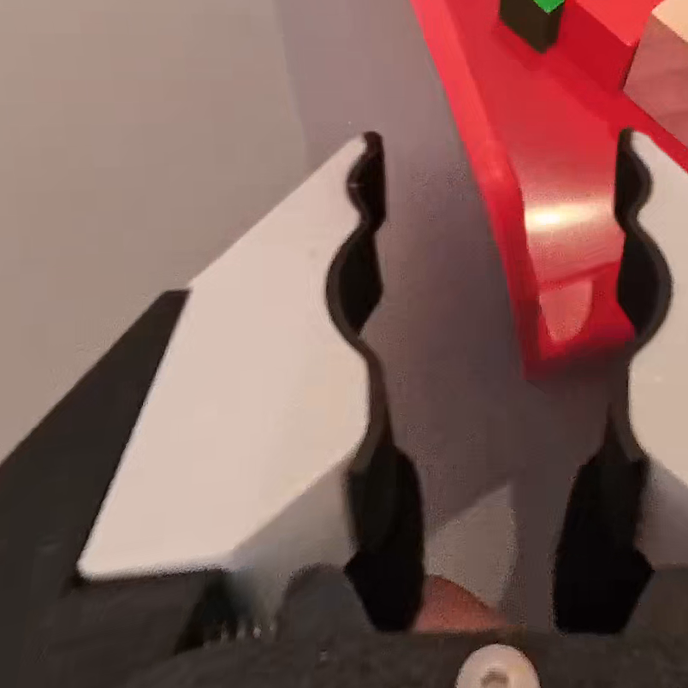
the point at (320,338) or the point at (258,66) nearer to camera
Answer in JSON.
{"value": "point at (320,338)"}
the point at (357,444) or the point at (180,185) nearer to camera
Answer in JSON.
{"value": "point at (357,444)"}
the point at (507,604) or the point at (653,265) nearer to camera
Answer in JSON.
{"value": "point at (653,265)"}
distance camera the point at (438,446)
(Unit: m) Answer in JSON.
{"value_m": 0.182}
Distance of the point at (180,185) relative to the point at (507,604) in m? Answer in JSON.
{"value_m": 0.141}
